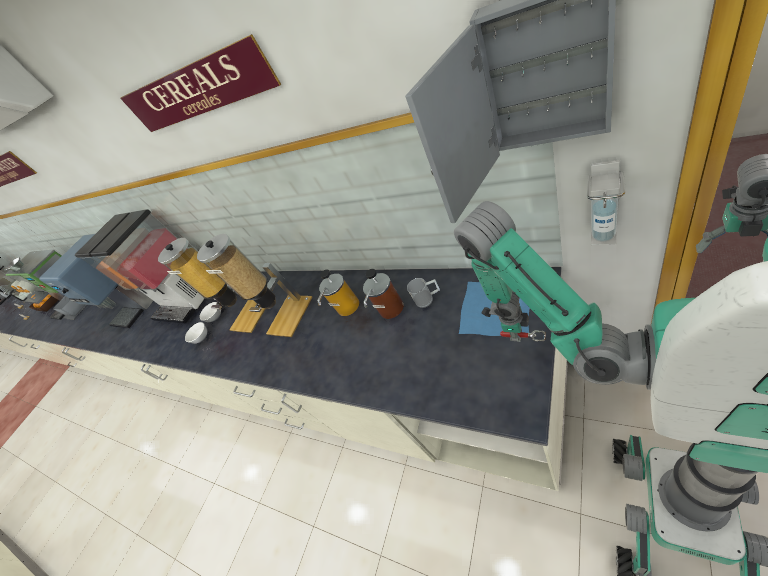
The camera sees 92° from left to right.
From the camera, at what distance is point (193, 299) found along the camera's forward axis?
93.36 inches

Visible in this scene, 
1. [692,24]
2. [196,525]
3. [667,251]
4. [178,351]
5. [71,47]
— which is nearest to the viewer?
[692,24]

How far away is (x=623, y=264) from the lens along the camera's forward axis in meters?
1.420

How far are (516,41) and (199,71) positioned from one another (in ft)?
3.522

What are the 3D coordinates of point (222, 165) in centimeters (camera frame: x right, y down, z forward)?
(-73.1, -55.4, 167.2)

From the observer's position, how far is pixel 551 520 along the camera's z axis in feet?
5.658

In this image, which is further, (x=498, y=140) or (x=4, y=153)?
(x=4, y=153)

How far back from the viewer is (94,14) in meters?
1.282

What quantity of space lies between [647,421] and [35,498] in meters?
4.695

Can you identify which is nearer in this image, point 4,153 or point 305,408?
point 305,408

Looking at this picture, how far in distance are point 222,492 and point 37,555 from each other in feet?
5.542

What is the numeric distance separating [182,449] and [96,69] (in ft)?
8.541

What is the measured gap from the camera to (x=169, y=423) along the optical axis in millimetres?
3137

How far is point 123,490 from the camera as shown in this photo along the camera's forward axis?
287.4 centimetres

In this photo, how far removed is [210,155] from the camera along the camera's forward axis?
5.492 feet

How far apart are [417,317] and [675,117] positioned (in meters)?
1.087

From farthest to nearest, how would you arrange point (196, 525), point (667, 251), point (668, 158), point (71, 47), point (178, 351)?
point (196, 525), point (178, 351), point (71, 47), point (667, 251), point (668, 158)

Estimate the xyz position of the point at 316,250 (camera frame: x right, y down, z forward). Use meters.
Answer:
(-0.367, -0.204, 2.011)

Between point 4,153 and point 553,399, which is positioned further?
point 4,153

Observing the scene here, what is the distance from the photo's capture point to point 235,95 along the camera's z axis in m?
1.350

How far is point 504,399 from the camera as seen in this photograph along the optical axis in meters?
1.277

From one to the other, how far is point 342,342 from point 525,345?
810mm

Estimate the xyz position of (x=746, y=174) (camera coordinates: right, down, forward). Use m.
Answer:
(0.756, -0.237, 0.771)
